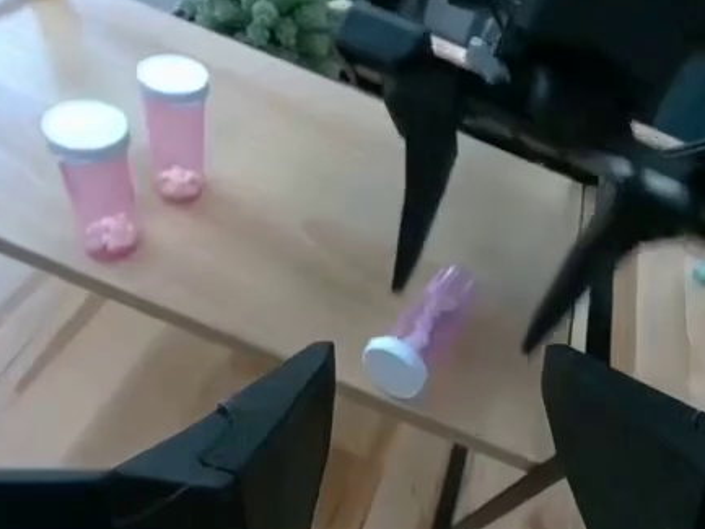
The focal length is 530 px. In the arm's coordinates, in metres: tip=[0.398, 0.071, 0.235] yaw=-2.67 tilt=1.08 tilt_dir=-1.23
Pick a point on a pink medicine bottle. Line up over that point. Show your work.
Pink medicine bottle: at (399, 357)
Where the gripper would land: (364, 509)
Gap right in the picture ≈ 0.009 m
Gap up in the picture ≈ 0.056 m
Picture right, in the arm's axes = (cos(yaw), sin(yaw)) = (cos(-2.67), sin(-2.67)) = (-0.891, -0.454)
Picture up, in the arm's axes = (-sin(yaw), cos(yaw)) = (0.454, -0.891)
Move = gap right × picture right + gap up × picture up = 0.009 × (-0.891, -0.454) + 0.056 × (0.454, -0.891) = (0.017, -0.054) m
Goal = tip + move = (0.398, 0.071) + (0.017, -0.054) = (0.415, 0.017) m
Length of the move = √(0.017² + (-0.054)²) = 0.057 m
Lined up already (within 0.02 m)? 0.057 ≥ 0.02, so no
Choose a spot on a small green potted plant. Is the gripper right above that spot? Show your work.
Small green potted plant: at (272, 13)
Where the gripper would land: (364, 509)
Gap right in the picture ≈ -0.090 m
Gap up in the picture ≈ 0.378 m
Picture right, in the arm's axes = (cos(yaw), sin(yaw)) = (cos(-2.67), sin(-2.67)) = (-0.891, -0.454)
Picture up, in the arm's axes = (-sin(yaw), cos(yaw)) = (0.454, -0.891)
Move = gap right × picture right + gap up × picture up = -0.090 × (-0.891, -0.454) + 0.378 × (0.454, -0.891) = (0.252, -0.296) m
Goal = tip + move = (0.398, 0.071) + (0.252, -0.296) = (0.650, -0.225) m
Length of the move = √(0.252² + (-0.296)²) = 0.389 m
Lined up (within 0.02 m)? 0.389 ≥ 0.02, so no
